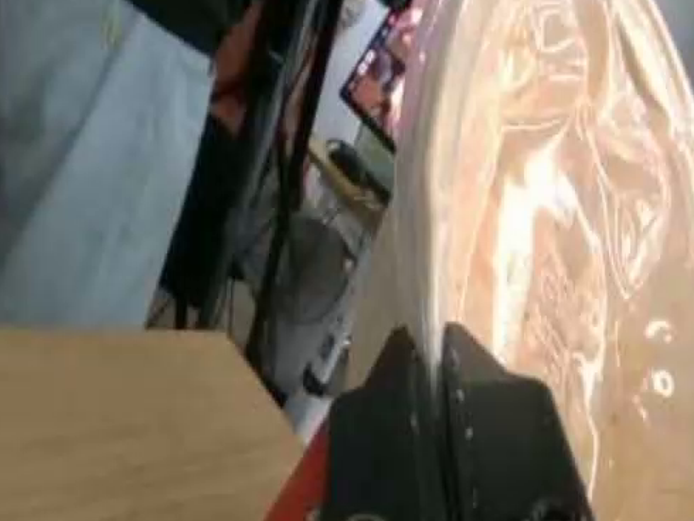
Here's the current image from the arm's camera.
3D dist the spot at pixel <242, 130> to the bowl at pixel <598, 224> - 957 millimetres
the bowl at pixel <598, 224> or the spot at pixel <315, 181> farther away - The spot at pixel <315, 181>
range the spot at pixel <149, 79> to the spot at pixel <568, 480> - 833 millimetres
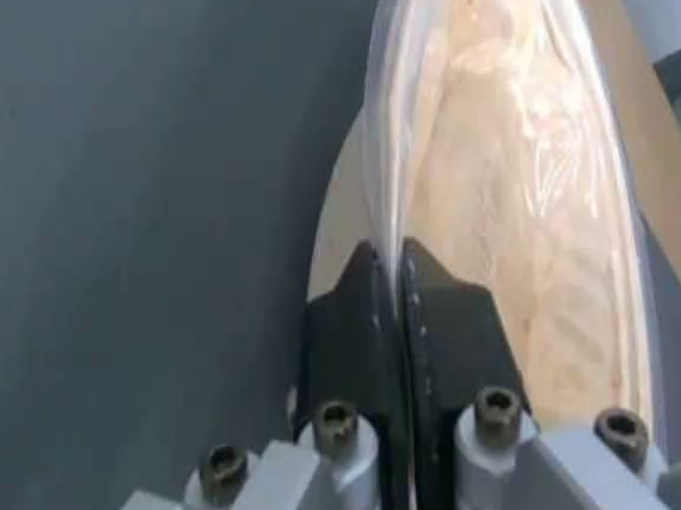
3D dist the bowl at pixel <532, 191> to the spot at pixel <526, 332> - 40 millimetres
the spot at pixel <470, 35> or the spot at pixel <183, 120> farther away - The spot at pixel <470, 35>
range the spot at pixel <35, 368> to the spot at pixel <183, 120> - 63 millimetres
